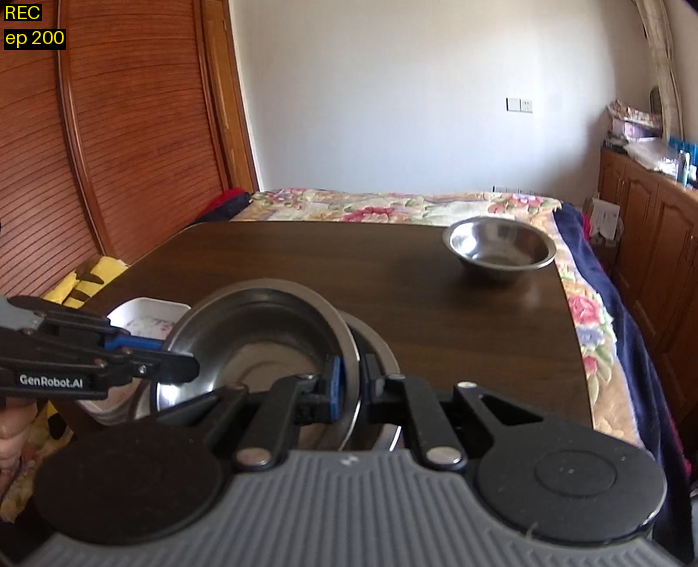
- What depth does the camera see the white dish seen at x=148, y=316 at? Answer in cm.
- about 32.1 cm
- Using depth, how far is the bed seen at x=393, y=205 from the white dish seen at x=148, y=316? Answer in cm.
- about 113.6 cm
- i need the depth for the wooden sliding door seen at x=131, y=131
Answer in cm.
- about 84.1 cm
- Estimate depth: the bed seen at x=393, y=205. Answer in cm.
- about 131.2 cm
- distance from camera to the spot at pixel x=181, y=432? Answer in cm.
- about 6.0 cm
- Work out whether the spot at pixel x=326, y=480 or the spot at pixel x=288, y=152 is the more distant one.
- the spot at pixel x=288, y=152
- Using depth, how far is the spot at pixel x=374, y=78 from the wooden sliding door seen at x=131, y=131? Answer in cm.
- about 153.5 cm
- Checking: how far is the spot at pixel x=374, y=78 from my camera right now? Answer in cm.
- about 176.8 cm
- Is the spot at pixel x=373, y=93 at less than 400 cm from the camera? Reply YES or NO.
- YES
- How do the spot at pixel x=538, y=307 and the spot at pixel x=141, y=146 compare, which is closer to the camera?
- the spot at pixel x=538, y=307
